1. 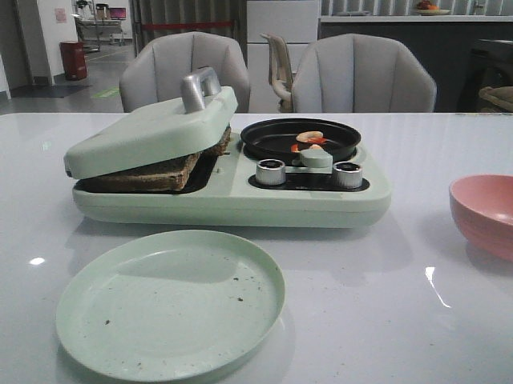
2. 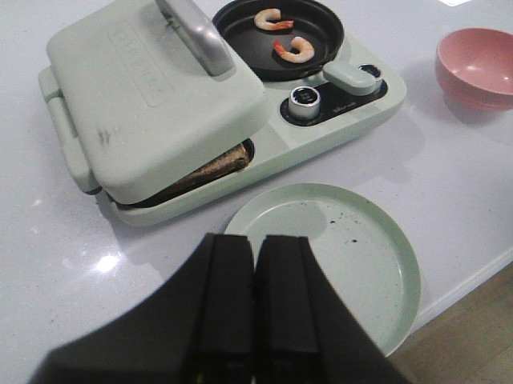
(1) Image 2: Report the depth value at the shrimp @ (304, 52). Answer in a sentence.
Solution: The shrimp @ (304, 52) lies at roughly 48.8 cm from the camera.
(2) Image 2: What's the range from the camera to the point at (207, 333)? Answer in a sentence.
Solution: The point at (207, 333) lies at roughly 7.4 cm from the camera.
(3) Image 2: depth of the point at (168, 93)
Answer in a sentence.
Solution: The camera depth at the point at (168, 93) is 35.2 cm.
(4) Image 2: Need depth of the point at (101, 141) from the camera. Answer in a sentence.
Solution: From where the picture was taken, the point at (101, 141) is about 33.9 cm away.
